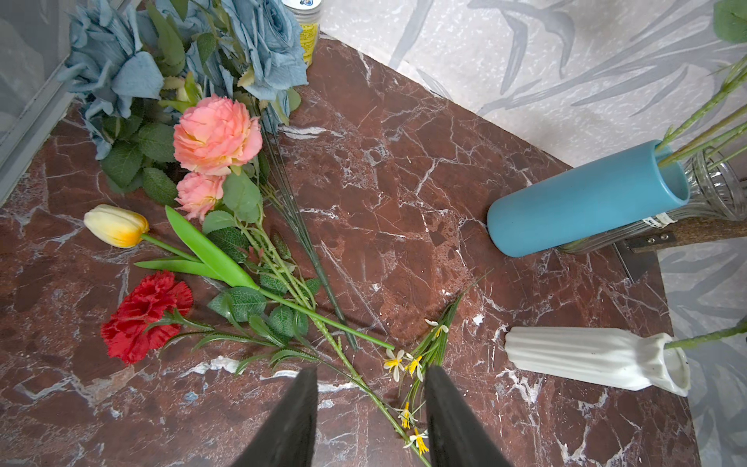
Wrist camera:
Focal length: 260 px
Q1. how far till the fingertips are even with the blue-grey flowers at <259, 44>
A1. 19.9 centimetres

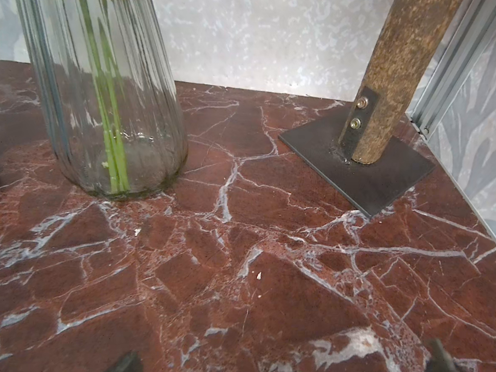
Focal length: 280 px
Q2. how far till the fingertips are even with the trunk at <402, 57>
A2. 21.7 centimetres

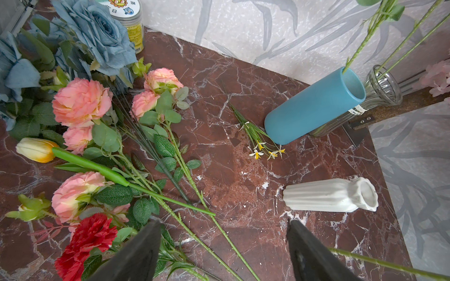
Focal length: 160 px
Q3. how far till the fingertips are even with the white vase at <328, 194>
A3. 16.2 centimetres

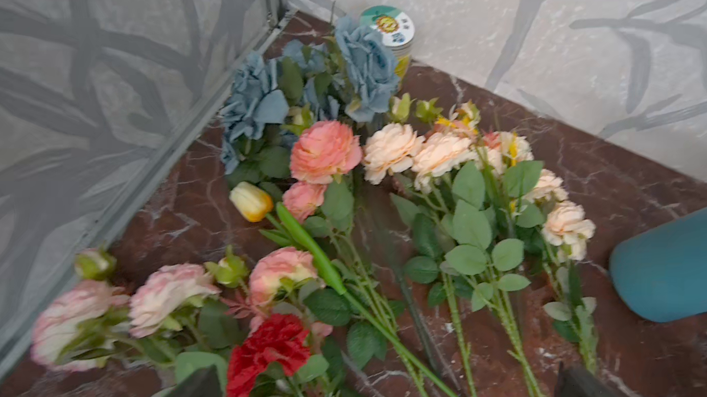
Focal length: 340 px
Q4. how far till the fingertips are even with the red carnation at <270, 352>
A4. 11.4 centimetres

